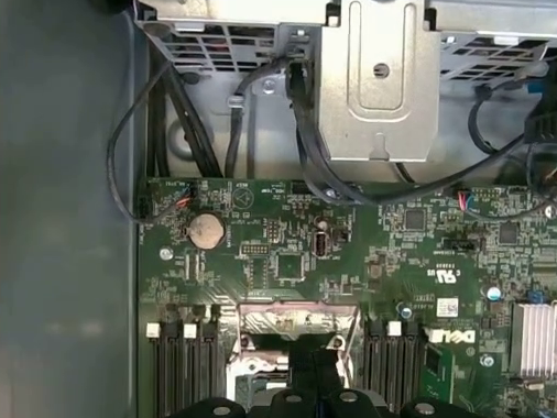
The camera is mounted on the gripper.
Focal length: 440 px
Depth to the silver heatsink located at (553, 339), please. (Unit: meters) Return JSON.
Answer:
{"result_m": 0.257}
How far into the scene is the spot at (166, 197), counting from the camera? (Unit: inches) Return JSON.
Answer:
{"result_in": 10.0}
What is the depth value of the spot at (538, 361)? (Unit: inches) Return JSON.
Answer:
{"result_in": 10.1}
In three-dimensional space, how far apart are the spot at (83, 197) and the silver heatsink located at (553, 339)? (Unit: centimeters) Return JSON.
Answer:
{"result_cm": 26.9}
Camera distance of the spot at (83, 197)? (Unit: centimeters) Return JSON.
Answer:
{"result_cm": 18.0}
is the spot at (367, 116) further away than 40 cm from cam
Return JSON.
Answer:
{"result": false}
